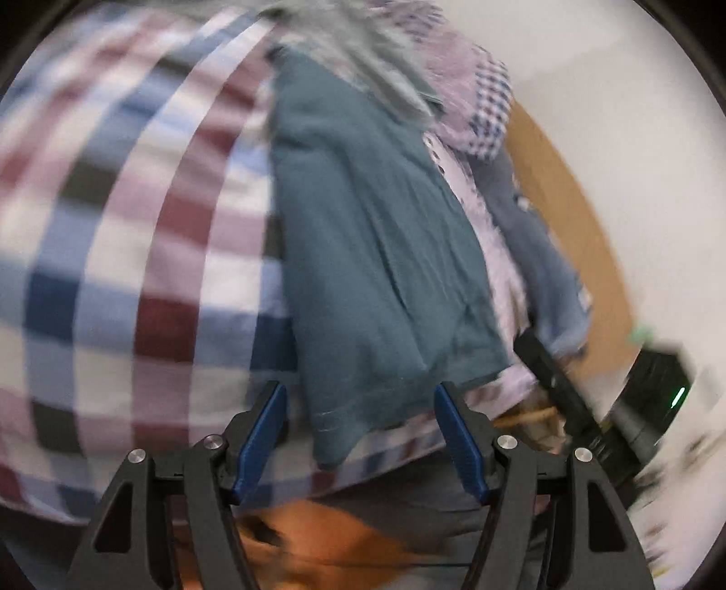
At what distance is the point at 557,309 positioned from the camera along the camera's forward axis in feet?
1.861

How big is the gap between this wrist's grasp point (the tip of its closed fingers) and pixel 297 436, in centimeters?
4.6

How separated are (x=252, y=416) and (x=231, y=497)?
32 mm

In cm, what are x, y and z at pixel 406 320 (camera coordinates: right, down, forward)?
(3.0, 0.3, 16.8)

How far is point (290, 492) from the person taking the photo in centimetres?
14.0

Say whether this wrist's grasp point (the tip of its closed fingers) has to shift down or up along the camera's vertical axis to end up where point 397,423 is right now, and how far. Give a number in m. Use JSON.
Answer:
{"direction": "down", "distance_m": 0.043}

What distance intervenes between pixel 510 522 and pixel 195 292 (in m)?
0.123

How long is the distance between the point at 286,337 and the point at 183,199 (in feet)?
0.254

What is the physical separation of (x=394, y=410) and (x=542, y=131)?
146.4 cm

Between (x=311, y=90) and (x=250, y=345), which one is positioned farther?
(x=311, y=90)

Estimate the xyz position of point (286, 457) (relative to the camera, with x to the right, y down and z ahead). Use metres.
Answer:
(-0.040, 0.079, 0.137)

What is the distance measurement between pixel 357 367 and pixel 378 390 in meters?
0.023

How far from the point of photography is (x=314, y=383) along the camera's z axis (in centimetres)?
11.0

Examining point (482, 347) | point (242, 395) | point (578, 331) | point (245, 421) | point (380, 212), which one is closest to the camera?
point (245, 421)

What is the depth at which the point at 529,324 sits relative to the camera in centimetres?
61.4

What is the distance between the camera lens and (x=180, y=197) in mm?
93

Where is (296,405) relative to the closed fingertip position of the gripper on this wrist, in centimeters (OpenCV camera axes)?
(-3.0, 1.0, 0.2)

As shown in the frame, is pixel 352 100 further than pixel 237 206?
Yes

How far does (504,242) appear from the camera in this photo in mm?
705

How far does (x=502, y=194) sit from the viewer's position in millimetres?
775

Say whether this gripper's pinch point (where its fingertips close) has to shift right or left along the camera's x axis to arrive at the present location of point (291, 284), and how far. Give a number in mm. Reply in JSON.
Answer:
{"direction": "left", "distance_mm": 28}

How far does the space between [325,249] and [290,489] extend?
0.136 metres

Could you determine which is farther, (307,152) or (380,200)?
(380,200)

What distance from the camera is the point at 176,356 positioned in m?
0.088

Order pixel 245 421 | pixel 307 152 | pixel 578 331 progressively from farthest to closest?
pixel 578 331, pixel 307 152, pixel 245 421

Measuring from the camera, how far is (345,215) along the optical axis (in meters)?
0.141

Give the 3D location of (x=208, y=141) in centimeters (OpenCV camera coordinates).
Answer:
(-7.5, -8.7, 10.5)
